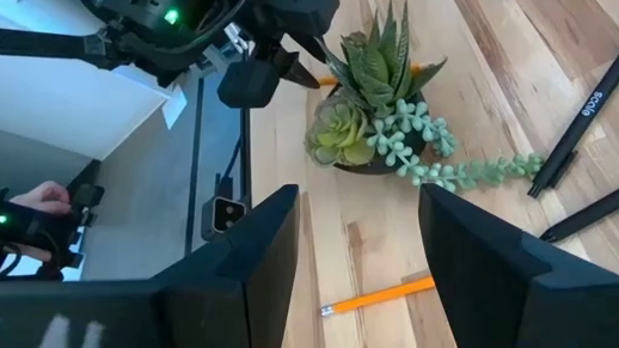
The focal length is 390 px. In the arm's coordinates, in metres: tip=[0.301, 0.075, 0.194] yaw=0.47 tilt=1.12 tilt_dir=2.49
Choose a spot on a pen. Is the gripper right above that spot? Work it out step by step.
Pen: pixel (561, 158)
Spot straight below the gripper: (568, 300)
Error right in the picture ≈ 0.024 m
Error up in the picture ≈ 0.085 m
Picture right, in the arm's axes = (cos(yaw), sin(yaw)) = (cos(0.47), sin(0.47)) = (0.892, 0.453)
Picture up, in the arm's axes = (-sin(yaw), cos(yaw)) = (-0.453, 0.892)
Move = error right × picture right + error up × picture up = 0.024 × (0.892, 0.453) + 0.085 × (-0.453, 0.892) = (-0.017, 0.087) m
Goal = tip + move = (0.301, 0.075) + (-0.017, 0.087) = (0.284, 0.162) m
Distance to move = √((-0.017)² + 0.087²) = 0.089 m
Lined up (within 0.02 m)? 0.089 ≥ 0.02, so no
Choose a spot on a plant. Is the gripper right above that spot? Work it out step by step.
Plant: pixel (335, 140)
Spot straight below the gripper: (568, 300)
Error right in the picture ≈ -0.113 m
Error up in the picture ≈ 0.124 m
Picture right, in the arm's axes = (cos(yaw), sin(yaw)) = (cos(0.47), sin(0.47)) = (0.892, 0.453)
Picture up, in the arm's axes = (-sin(yaw), cos(yaw)) = (-0.453, 0.892)
Move = error right × picture right + error up × picture up = -0.113 × (0.892, 0.453) + 0.124 × (-0.453, 0.892) = (-0.157, 0.059) m
Goal = tip + move = (0.301, 0.075) + (-0.157, 0.059) = (0.144, 0.134) m
Distance to move = √((-0.157)² + 0.059²) = 0.168 m
Lined up (within 0.02 m)? 0.168 ≥ 0.02, so no
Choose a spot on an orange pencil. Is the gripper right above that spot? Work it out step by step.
Orange pencil: pixel (422, 284)
Spot straight below the gripper: (568, 300)
Error right in the picture ≈ -0.096 m
Error up in the picture ≈ 0.023 m
Picture right, in the arm's axes = (cos(yaw), sin(yaw)) = (cos(0.47), sin(0.47)) = (0.892, 0.453)
Picture up, in the arm's axes = (-sin(yaw), cos(yaw)) = (-0.453, 0.892)
Move = error right × picture right + error up × picture up = -0.096 × (0.892, 0.453) + 0.023 × (-0.453, 0.892) = (-0.096, -0.023) m
Goal = tip + move = (0.301, 0.075) + (-0.096, -0.023) = (0.205, 0.052) m
Distance to move = √((-0.096)² + (-0.023)²) = 0.099 m
Lined up (within 0.02 m)? 0.099 ≥ 0.02, so no
